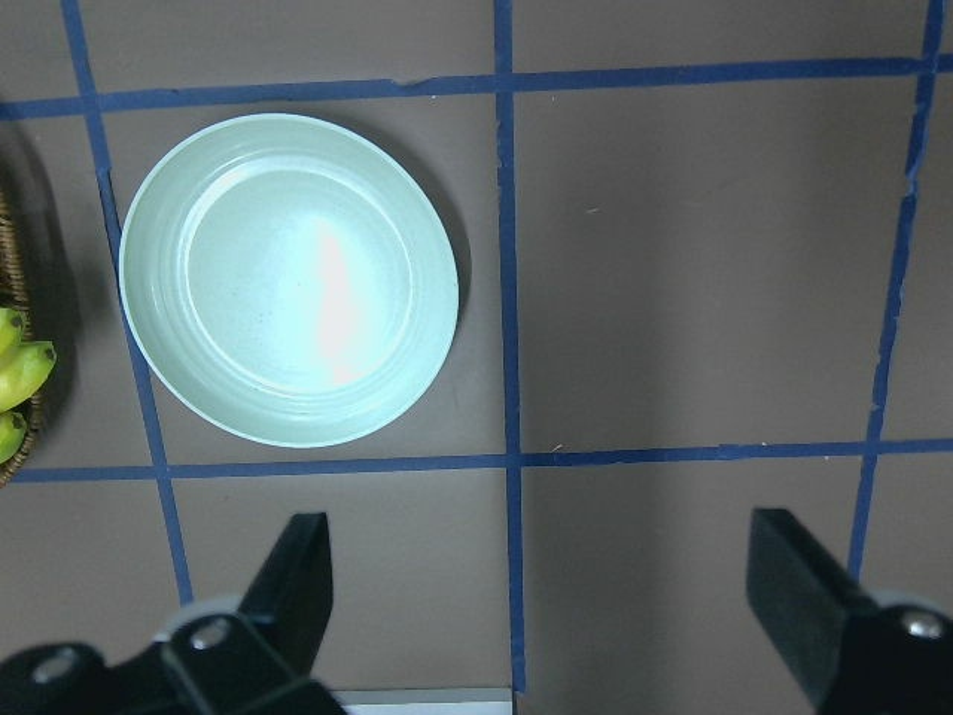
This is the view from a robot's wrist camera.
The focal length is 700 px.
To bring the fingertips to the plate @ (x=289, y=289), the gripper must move fourteen centimetres left, two centimetres up and twenty-eight centimetres forward.
